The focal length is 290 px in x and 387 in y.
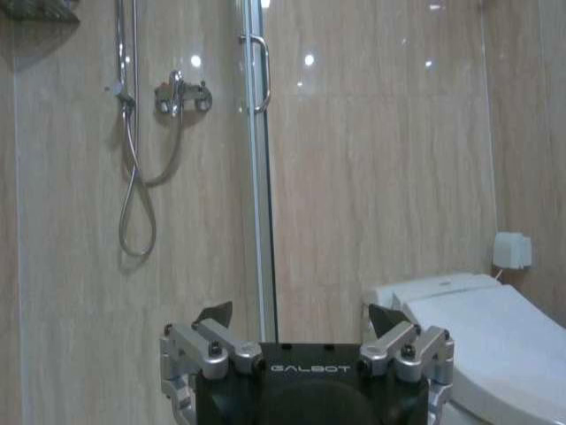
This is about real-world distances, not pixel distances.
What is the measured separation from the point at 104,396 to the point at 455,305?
3.808ft

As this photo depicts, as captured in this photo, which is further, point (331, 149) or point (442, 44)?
point (442, 44)

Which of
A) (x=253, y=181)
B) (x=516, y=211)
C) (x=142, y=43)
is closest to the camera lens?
(x=253, y=181)

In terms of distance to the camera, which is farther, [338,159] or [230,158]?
[338,159]

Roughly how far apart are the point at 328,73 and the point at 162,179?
738 mm

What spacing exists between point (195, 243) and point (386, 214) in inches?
30.28

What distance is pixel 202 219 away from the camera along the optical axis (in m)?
1.070

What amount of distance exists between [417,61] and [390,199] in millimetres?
496

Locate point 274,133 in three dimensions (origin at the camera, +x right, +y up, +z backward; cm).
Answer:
(-5.4, 24.1, -114.4)

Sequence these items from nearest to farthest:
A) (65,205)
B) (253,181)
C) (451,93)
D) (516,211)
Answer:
(253,181)
(65,205)
(516,211)
(451,93)

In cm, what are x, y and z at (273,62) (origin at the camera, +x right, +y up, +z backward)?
(-5.9, 46.2, -116.9)

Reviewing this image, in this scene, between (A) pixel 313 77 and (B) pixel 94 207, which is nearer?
(B) pixel 94 207

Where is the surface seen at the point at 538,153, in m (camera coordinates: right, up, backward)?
(0.979, 0.177, -1.127)

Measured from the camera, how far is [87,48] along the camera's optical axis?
1.040 m

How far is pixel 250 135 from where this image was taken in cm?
71.5

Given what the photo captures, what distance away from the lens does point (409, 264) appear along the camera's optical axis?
1.209 meters

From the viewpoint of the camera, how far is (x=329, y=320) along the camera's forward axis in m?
1.132

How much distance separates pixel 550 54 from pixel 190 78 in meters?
1.360

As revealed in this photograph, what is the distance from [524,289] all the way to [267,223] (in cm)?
112.5

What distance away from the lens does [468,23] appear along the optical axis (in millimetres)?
1348

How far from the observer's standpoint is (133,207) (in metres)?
1.027

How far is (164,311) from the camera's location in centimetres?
102.0

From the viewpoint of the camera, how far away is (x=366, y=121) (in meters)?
1.226
